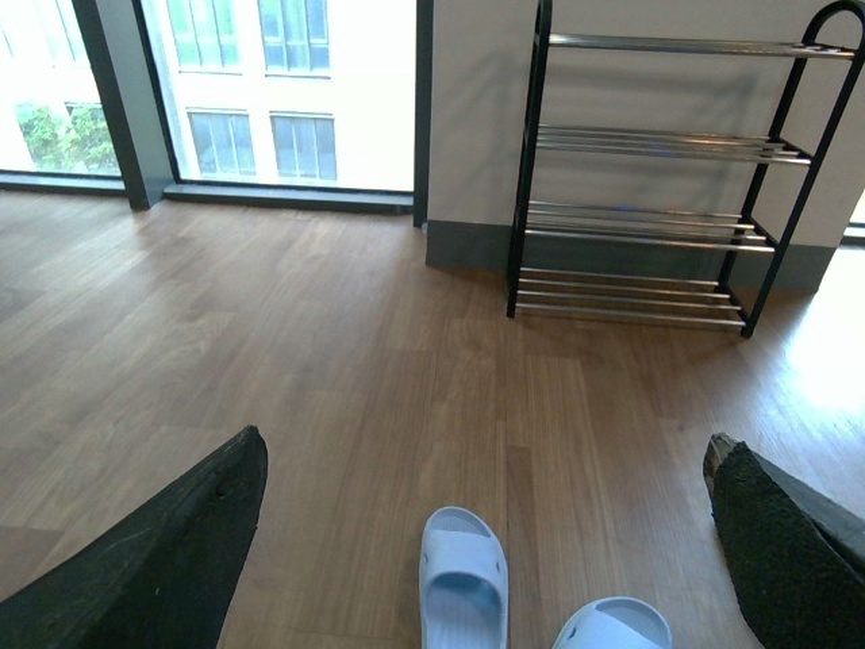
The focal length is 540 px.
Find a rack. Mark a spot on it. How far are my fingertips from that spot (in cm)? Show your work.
Where the fingertips would meet: pixel (479, 445), depth ≈ 10.2 cm
Rack: pixel (535, 290), depth ≈ 120.0 cm
Ahead = object depth - fingertip depth = 120.0 - 10.2 = 109.8 cm
Right of the fingertips ≈ 22.1 cm
Down from the fingertips ≈ -11.4 cm
Straight-line distance = √(ahead² + right² + down²) = √(109.8² + 22.1² + (-11.4)²) = 112.6 cm
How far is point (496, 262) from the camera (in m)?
1.268
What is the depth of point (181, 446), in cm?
78.8
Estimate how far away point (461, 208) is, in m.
1.209
